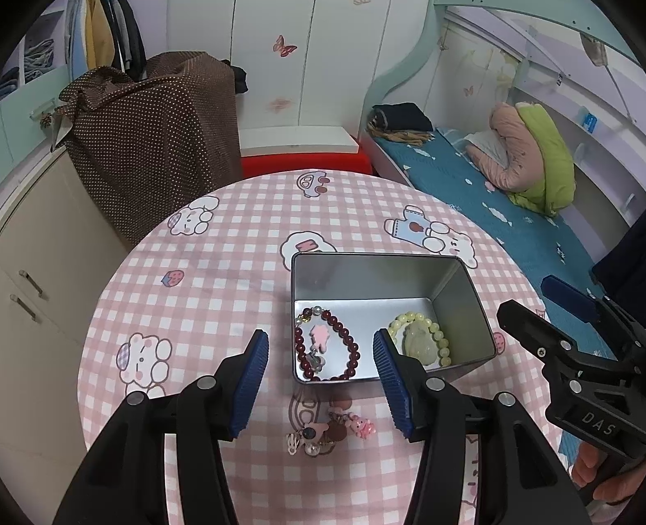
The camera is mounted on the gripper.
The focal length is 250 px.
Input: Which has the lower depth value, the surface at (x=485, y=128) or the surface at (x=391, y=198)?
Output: The surface at (x=391, y=198), by the look of it.
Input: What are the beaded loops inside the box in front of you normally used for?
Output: Wearing on the wrist
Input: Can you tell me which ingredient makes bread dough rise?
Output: Yeast
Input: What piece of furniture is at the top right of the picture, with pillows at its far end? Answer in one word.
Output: Bed
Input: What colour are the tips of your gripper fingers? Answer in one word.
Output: Blue
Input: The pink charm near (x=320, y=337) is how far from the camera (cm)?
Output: Estimated at 20.6 cm.
